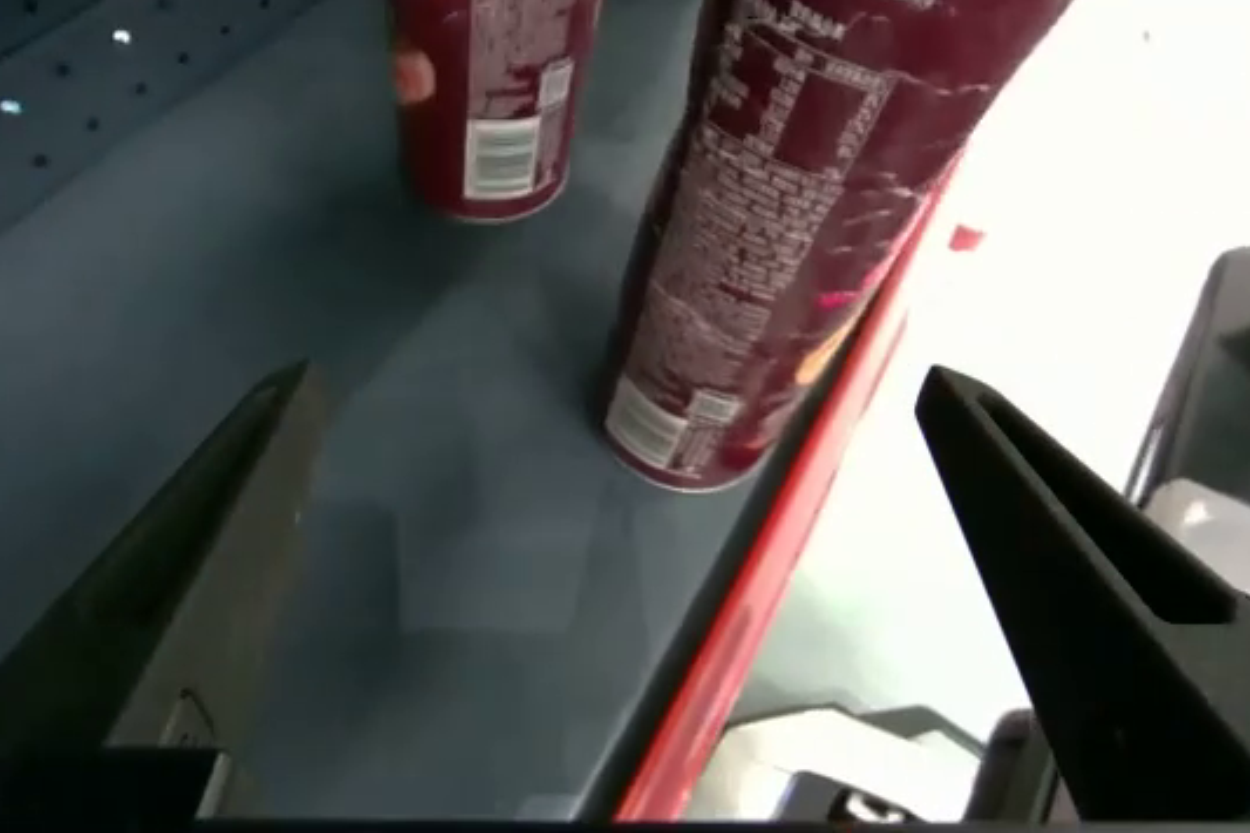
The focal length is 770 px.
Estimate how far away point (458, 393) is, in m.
0.27
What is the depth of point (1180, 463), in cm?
39.8
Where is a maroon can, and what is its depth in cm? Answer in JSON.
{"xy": [847, 78], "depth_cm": 13.2}
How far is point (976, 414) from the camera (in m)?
0.11
